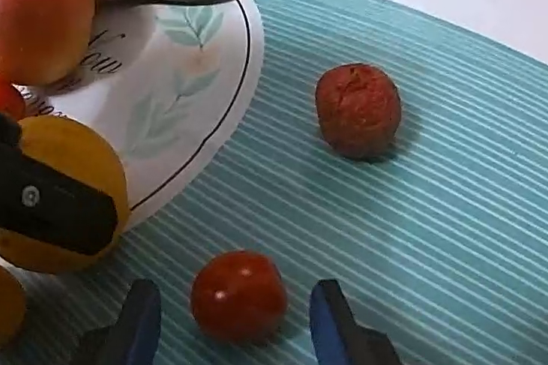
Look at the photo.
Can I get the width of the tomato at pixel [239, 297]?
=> In reality, the tomato at pixel [239, 297] is 3cm wide.
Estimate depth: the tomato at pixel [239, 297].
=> The tomato at pixel [239, 297] appears at a camera distance of 12cm.
